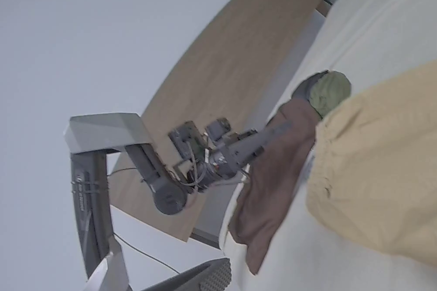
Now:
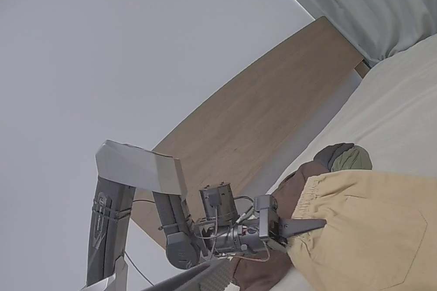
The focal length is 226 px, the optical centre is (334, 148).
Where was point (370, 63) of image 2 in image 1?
[331, 0]
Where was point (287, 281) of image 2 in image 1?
[288, 220]
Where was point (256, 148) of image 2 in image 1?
[232, 108]
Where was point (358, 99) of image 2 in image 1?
[325, 34]
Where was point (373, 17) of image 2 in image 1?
out of view
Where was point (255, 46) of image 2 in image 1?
[207, 8]
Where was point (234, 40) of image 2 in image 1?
[184, 7]
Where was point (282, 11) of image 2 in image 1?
out of view
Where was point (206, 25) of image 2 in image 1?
[152, 0]
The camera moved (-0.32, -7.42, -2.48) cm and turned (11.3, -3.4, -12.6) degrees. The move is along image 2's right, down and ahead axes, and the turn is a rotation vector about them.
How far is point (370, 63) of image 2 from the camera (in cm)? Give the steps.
Match in image 1: (331, 0)
Lens distortion: too large to triangulate
Estimated depth ≈ 141.5 cm
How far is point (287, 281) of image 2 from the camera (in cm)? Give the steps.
Match in image 1: (288, 220)
Lens distortion: too large to triangulate
Estimated depth ≈ 42.1 cm
